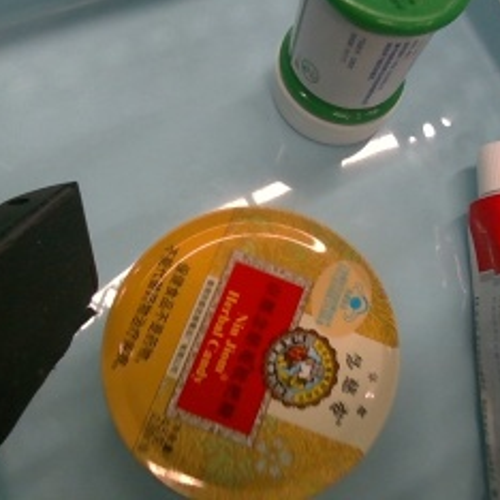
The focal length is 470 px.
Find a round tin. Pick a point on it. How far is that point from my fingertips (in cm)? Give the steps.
Where the fingertips would meet: at (311, 223), depth ≈ 10.8 cm
Round tin: at (251, 340), depth ≈ 10.8 cm
Ahead = object depth − fingertip depth = 10.8 − 10.8 = 0.0 cm
Right of the fingertips ≈ -1.4 cm
Down from the fingertips ≈ 2.7 cm
Distance = √(ahead² + right² + down²) = √(0.0² + (-1.4)² + 2.7²) = 3.0 cm
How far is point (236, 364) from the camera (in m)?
0.106
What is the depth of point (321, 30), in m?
0.109
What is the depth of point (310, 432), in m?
0.106
